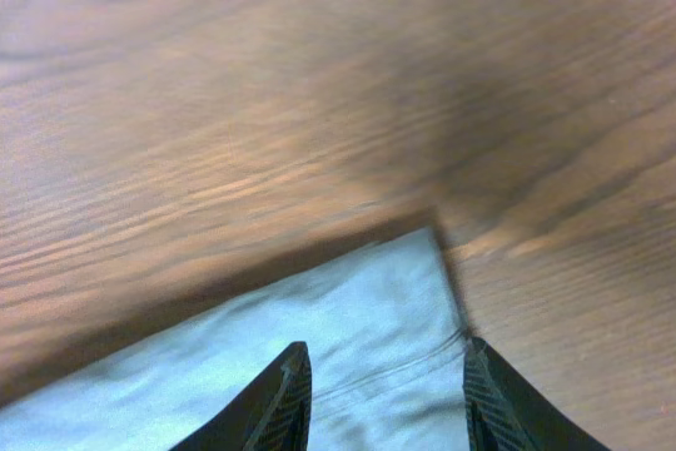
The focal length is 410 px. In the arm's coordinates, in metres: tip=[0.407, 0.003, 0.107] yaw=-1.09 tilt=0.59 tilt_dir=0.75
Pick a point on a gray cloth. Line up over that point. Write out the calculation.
Gray cloth: pixel (369, 308)
Spot straight below the gripper: (424, 323)
Gap right in the image ≈ -0.028 m
Gap up in the image ≈ 0.008 m
Image right, in the arm's axes = (cos(yaw), sin(yaw)) = (cos(-1.09), sin(-1.09)) = (0.462, -0.887)
Image up, in the arm's axes = (-sin(yaw), cos(yaw)) = (0.887, 0.462)
Move = gap right × image right + gap up × image up = -0.028 × (0.462, -0.887) + 0.008 × (0.887, 0.462) = (-0.006, 0.029) m
Target = tip + move = (0.407, 0.003) + (-0.006, 0.029) = (0.401, 0.032) m
Distance to move = √((-0.006)² + 0.029²) = 0.030 m
Lined up to begin with (within 0.02 m)? 0.030 ≥ 0.02, so no
